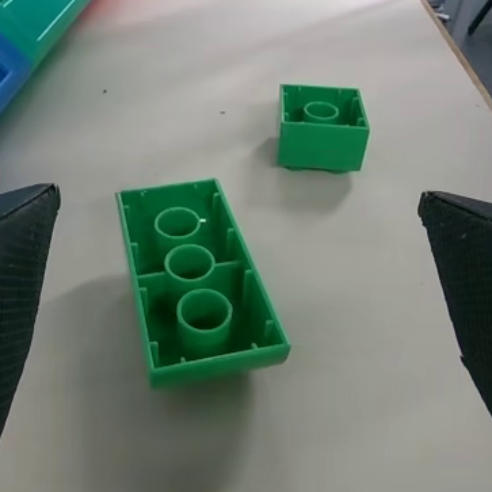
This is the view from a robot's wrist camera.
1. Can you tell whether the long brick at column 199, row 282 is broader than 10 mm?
Yep
